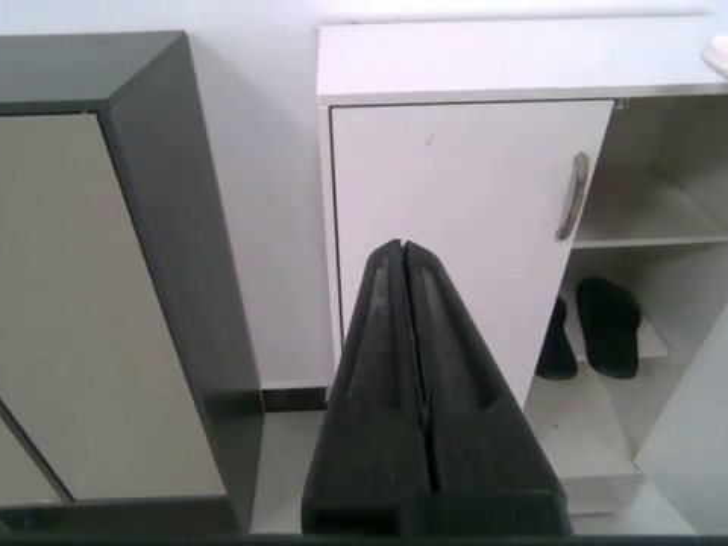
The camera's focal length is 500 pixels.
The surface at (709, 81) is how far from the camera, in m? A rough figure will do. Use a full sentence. The estimated depth of the surface at (709, 81) from the camera is 0.42 m.
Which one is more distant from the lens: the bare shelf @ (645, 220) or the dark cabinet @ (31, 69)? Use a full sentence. Of the bare shelf @ (645, 220) and the dark cabinet @ (31, 69), the one sitting further away is the bare shelf.
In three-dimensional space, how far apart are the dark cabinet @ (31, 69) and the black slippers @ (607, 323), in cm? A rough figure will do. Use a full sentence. The dark cabinet @ (31, 69) and the black slippers @ (607, 323) are 77 cm apart.
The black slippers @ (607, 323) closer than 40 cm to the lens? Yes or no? No.
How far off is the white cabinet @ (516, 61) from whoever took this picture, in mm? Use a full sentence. Measured from the camera, the white cabinet @ (516, 61) is 467 mm away.
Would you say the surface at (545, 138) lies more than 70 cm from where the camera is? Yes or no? No.
